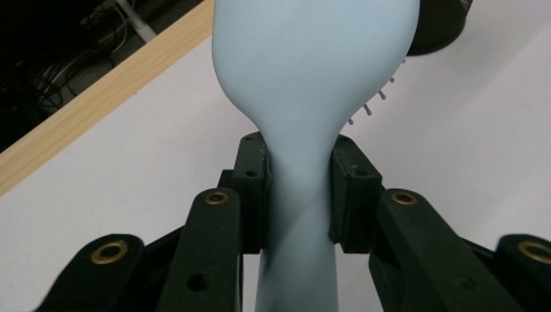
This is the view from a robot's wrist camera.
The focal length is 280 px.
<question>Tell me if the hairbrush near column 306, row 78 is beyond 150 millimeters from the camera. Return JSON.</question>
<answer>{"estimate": false}</answer>
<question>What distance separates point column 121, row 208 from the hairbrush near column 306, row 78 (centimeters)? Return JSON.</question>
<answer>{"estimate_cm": 21.9}</answer>
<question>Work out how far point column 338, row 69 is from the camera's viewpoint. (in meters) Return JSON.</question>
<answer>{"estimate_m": 0.087}</answer>
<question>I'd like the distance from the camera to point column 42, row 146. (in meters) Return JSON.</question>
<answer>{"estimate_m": 0.335}</answer>
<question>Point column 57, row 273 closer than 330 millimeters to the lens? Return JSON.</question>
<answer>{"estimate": true}</answer>
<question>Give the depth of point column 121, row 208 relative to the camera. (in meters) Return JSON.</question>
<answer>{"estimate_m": 0.241}</answer>
